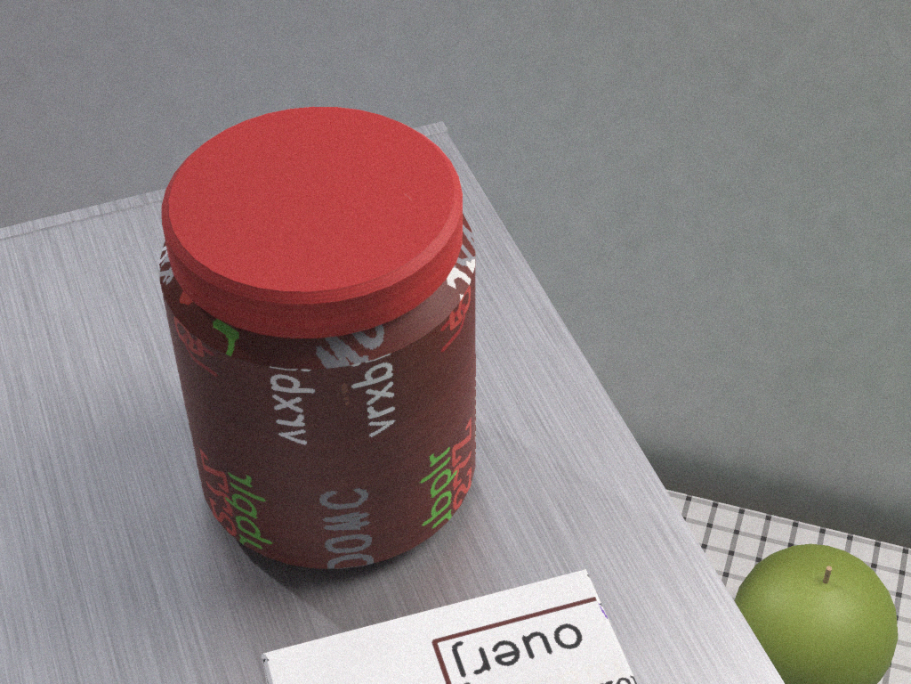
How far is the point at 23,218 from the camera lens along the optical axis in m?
0.874

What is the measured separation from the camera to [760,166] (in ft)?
2.255

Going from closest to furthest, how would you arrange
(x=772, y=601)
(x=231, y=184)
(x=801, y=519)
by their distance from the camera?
(x=231, y=184), (x=772, y=601), (x=801, y=519)

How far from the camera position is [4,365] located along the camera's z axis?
47.5cm

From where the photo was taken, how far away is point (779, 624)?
27.36 inches

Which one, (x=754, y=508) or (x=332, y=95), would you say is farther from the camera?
(x=754, y=508)

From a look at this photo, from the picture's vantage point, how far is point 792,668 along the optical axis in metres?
0.693

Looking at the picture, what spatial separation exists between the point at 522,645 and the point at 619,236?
0.443m

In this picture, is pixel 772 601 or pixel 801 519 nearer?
pixel 772 601

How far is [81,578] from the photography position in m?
0.418

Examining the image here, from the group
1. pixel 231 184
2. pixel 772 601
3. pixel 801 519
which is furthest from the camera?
pixel 801 519

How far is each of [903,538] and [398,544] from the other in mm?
489

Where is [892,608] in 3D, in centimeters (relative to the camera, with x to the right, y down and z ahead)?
(20.1, 12.3, 70.9)

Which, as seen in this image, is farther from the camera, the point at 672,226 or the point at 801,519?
the point at 801,519

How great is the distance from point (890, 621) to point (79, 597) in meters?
0.419

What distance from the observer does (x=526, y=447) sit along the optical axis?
44.9 cm

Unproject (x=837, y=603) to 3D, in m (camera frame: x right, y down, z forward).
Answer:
(0.172, 0.117, 0.693)

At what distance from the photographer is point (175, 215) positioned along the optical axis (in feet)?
1.197

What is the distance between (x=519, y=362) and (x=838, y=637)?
29.0 centimetres

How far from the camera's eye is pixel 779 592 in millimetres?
701

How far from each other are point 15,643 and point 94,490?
0.173ft

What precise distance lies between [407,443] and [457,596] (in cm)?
5.2

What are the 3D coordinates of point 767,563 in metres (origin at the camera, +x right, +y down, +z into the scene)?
(0.146, 0.103, 0.721)
